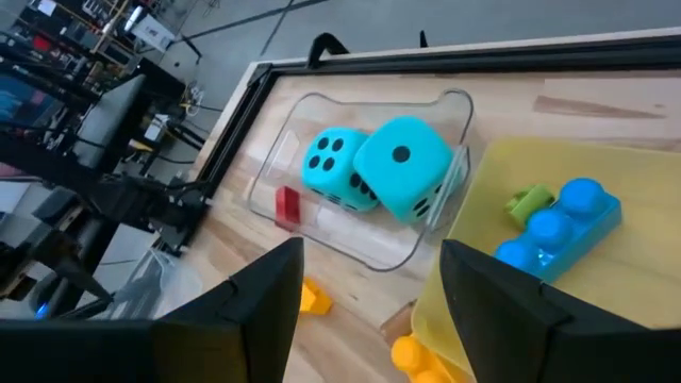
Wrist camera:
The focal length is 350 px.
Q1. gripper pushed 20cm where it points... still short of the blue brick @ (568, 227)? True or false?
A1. False

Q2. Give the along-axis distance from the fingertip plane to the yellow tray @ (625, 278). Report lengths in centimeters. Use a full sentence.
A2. Measured along the approach axis, the fingertips are short of the yellow tray @ (625, 278) by 12.3cm.

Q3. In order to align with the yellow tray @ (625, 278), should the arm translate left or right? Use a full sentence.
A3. To bring the tool in line with the yellow tray @ (625, 278), nudge it right.

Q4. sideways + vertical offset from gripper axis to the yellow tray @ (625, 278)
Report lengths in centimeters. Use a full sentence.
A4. The sideways and vertical offset from the gripper's axis to the yellow tray @ (625, 278) is 20.2cm right and 9.4cm down.

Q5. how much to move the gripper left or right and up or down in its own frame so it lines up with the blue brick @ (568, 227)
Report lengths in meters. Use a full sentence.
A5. In the gripper's frame, pointing the fingers straight at the blue brick @ (568, 227) calls for a shift of 0.154m right and 0.055m down.

